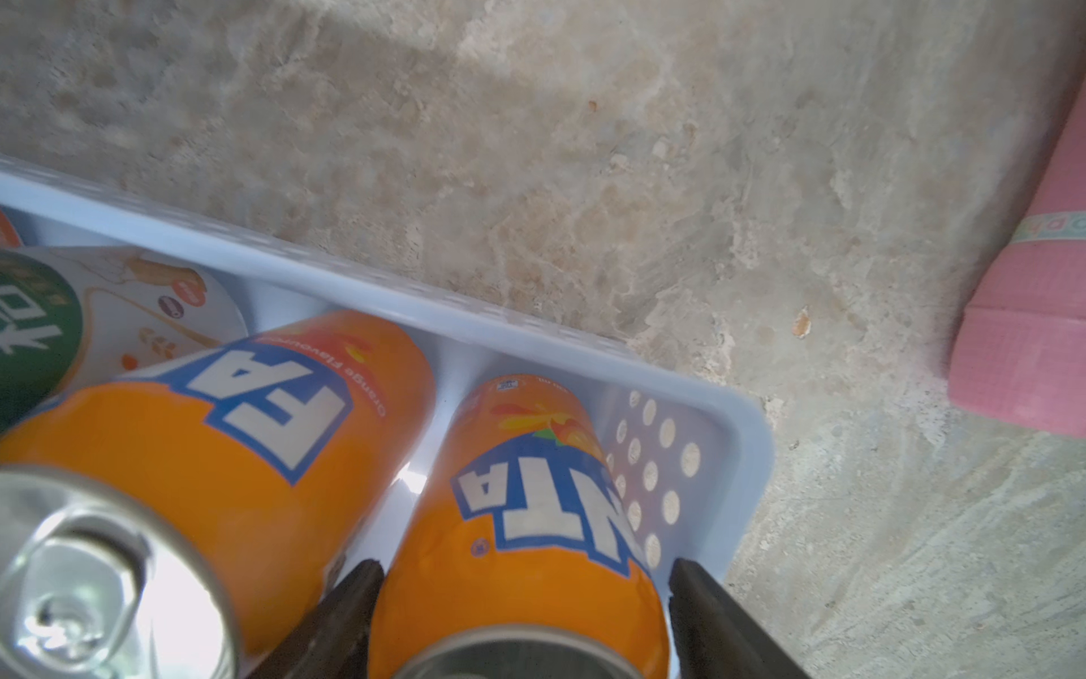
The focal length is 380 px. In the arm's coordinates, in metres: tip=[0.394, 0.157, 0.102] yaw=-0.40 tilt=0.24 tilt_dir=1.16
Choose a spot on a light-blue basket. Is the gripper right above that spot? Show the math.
Light-blue basket: pixel (746, 446)
Where the gripper would land: (530, 429)
Offset right in the image ≈ 0.050 m
Offset up in the image ≈ 0.032 m, ignoring height (the point only appears below the landing spot because of the viewpoint)
Image right, in the arm's axes = (cos(yaw), sin(yaw)) = (cos(-0.40), sin(-0.40)) = (0.921, -0.389)
Image up, in the arm's axes = (-sin(yaw), cos(yaw)) = (0.389, 0.921)
Move = offset right × image right + offset up × image up = 0.050 × (0.921, -0.389) + 0.032 × (0.389, 0.921) = (0.058, 0.010) m
New position = tip + move = (0.394, 0.157) + (0.058, 0.010) = (0.452, 0.167) m
Distance to move = √(0.058² + 0.010²) = 0.059 m
Lined up (within 0.02 m)? 0.059 ≥ 0.02, so no
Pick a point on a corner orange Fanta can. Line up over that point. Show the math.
Corner orange Fanta can: pixel (518, 471)
Where the gripper would land: (530, 429)
Offset right in the image ≈ -0.002 m
Offset up in the image ≈ 0.026 m, ignoring height (the point only appears below the landing spot because of the viewpoint)
Image right, in the arm's axes = (cos(yaw), sin(yaw)) = (cos(-0.40), sin(-0.40)) = (0.921, -0.389)
Image up, in the arm's axes = (-sin(yaw), cos(yaw)) = (0.389, 0.921)
Move = offset right × image right + offset up × image up = -0.002 × (0.921, -0.389) + 0.026 × (0.389, 0.921) = (0.008, 0.025) m
New position = tip + move = (0.394, 0.157) + (0.008, 0.025) = (0.402, 0.182) m
Distance to move = √(0.008² + 0.025²) = 0.026 m
Lined up already (within 0.02 m)? 0.026 ≥ 0.02, so no
